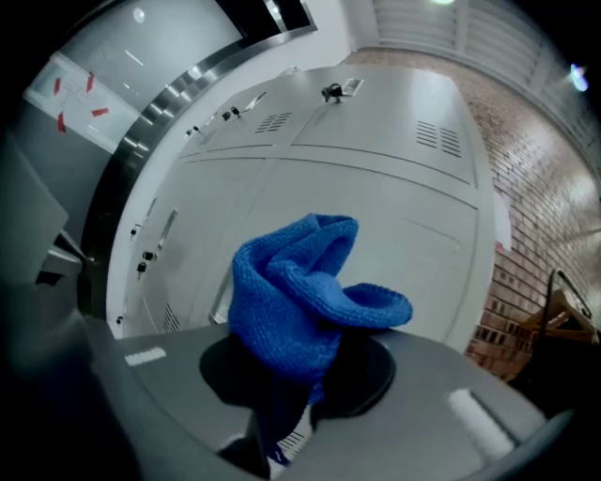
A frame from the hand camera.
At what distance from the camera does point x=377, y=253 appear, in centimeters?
11.9 centimeters from the camera.
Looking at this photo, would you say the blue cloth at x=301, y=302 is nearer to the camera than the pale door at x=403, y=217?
yep
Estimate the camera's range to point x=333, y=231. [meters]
Approximately 0.080 meters.
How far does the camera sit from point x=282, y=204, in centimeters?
Maybe 16.8 centimeters.
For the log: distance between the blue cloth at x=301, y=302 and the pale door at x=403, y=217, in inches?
~4.8 inches
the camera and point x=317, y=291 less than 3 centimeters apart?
nope
